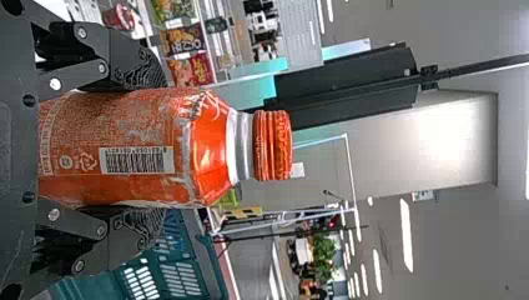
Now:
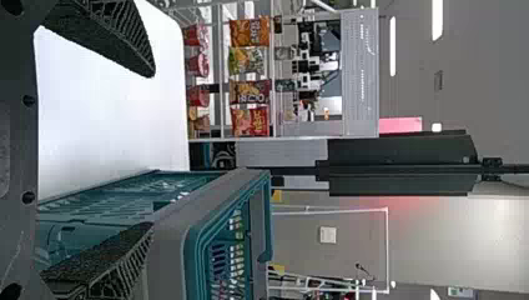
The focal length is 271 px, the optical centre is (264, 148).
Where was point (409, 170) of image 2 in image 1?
[355, 92]
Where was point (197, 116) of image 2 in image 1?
hidden
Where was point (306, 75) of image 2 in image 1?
[260, 15]
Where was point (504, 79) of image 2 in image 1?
out of view
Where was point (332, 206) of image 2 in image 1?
[294, 142]
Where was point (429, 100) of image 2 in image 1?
[383, 20]
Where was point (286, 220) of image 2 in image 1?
hidden
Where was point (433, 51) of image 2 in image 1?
out of view
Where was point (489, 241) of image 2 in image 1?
[439, 146]
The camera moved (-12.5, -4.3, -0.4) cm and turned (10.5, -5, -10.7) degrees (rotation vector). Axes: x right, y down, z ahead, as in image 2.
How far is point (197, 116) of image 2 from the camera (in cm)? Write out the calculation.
In image 1: hidden, so can't triangulate
Estimated depth ≈ 168.5 cm
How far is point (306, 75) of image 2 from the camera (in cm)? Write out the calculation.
In image 1: (260, 15)
Lens distortion: small
Without the rotation = (260, 15) rotated by (-10.5, 5, 10.7) degrees = (302, 75)
Parallax in x = 302 − 306 = -4 px, too small to triangulate
Estimated depth ≈ 818.5 cm
